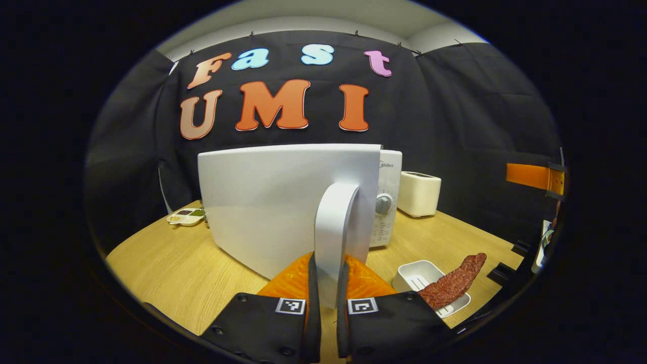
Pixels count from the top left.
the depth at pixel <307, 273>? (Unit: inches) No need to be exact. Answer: 4
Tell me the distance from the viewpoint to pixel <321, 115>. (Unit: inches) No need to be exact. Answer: 28
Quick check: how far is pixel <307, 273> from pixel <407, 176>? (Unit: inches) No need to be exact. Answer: 22
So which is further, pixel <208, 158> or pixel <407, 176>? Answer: pixel <407, 176>
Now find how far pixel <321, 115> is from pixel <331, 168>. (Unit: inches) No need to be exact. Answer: 28
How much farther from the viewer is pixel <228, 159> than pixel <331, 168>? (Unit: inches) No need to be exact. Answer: 2
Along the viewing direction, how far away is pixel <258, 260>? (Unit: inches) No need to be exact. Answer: 8
